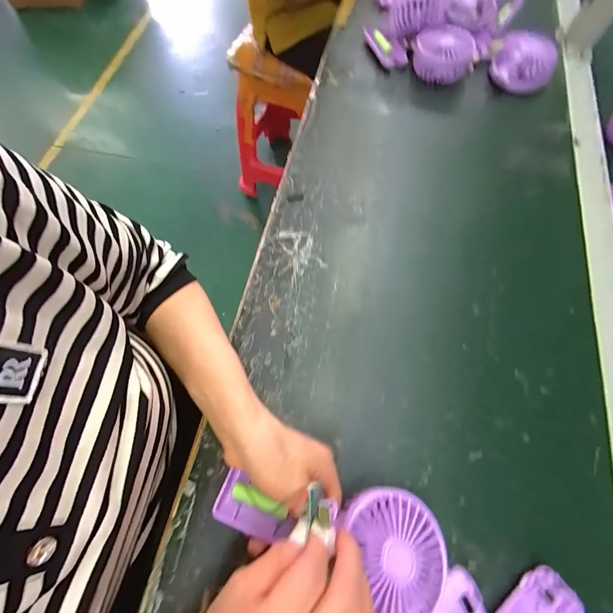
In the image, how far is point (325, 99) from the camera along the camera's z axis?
513 mm

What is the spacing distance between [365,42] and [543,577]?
2.472 feet

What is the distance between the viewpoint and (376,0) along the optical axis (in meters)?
0.600

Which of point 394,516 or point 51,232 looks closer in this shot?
point 51,232

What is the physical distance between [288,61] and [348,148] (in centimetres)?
60.0

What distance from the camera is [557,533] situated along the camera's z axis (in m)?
0.286

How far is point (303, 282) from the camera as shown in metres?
0.381

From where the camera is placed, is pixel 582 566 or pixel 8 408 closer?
pixel 8 408

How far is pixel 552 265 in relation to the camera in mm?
383

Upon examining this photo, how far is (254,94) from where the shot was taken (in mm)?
980

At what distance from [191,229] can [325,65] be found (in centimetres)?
142.5

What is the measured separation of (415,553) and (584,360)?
274 mm

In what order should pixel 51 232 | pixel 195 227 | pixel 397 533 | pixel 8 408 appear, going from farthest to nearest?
pixel 195 227
pixel 397 533
pixel 51 232
pixel 8 408

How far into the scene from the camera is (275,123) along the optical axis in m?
1.343

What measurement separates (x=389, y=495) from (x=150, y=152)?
87.85 inches

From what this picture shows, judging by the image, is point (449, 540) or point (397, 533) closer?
point (397, 533)

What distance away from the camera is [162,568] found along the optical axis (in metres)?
0.277

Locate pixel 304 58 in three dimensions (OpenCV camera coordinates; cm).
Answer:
(-0.6, -66.0, 84.2)

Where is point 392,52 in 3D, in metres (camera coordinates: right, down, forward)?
(0.143, -0.424, 0.528)

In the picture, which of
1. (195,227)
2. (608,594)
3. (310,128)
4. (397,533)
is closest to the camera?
(397,533)

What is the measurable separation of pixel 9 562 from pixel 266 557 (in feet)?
0.442

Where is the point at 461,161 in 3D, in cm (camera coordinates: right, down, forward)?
(22.2, -20.8, 45.4)

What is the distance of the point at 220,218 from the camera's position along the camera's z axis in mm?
1760
